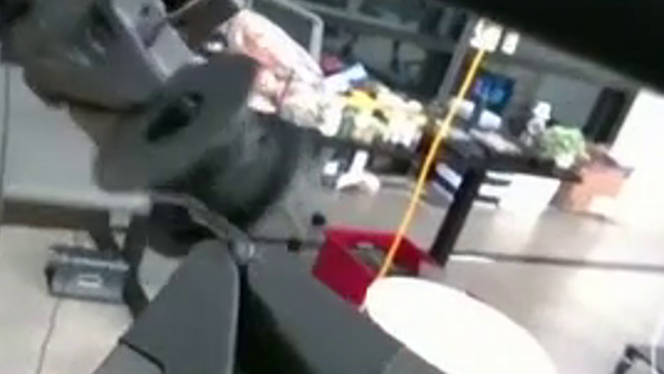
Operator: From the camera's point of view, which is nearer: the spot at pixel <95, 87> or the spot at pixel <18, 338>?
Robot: I'd say the spot at pixel <95, 87>.
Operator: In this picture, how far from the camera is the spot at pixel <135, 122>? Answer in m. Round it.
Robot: Roughly 0.3 m from the viewpoint.
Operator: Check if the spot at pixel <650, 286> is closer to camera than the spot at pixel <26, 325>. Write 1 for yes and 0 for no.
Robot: 0
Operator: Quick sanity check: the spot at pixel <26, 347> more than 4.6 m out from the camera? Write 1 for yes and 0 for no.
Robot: 0
